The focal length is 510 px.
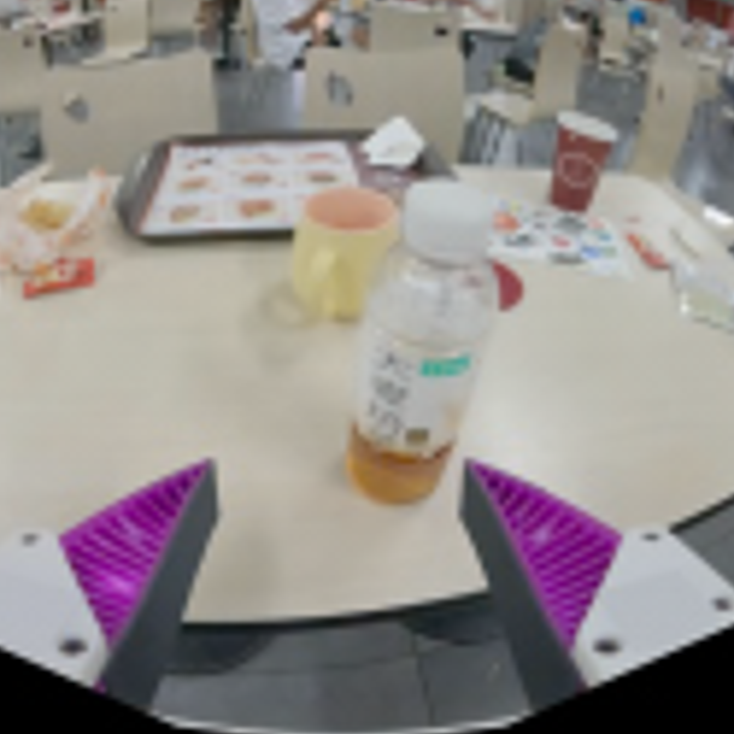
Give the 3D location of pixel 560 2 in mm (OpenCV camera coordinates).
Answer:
(2582, -4471, 4955)

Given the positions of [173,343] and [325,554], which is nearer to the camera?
[325,554]

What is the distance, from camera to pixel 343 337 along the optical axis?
0.444 m

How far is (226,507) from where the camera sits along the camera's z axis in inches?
12.61

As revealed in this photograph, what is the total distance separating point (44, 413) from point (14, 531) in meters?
0.109

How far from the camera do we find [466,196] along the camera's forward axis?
0.703ft

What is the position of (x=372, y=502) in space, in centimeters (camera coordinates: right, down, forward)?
(0.5, 9.0, 33.4)

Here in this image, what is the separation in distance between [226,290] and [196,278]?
0.122 ft

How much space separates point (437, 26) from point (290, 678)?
2082 mm

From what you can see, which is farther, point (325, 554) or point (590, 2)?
point (590, 2)

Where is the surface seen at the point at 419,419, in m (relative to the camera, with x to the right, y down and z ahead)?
(0.027, 0.028, 0.266)

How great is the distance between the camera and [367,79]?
2.809ft

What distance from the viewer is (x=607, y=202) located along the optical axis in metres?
0.692

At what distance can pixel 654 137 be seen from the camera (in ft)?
4.589

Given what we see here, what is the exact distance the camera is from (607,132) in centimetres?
58.5

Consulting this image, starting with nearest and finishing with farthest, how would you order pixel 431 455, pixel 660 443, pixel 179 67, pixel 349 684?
pixel 431 455, pixel 660 443, pixel 179 67, pixel 349 684

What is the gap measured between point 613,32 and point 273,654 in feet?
19.337

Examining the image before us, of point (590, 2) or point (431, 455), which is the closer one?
point (431, 455)

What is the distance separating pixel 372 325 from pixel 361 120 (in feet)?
2.586

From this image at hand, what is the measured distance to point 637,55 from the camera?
4.501 metres

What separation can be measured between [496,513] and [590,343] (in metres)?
0.387

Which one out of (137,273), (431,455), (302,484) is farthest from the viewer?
(137,273)

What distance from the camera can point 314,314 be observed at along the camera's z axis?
0.455 metres
